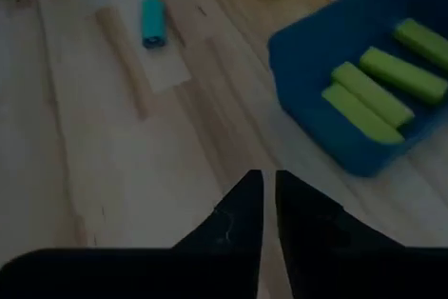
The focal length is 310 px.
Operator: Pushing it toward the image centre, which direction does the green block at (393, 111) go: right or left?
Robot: left
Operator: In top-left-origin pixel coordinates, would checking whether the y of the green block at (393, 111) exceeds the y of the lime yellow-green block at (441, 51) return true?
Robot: yes
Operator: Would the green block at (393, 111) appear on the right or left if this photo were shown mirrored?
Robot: left
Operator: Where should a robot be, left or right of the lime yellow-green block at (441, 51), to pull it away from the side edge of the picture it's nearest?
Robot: left
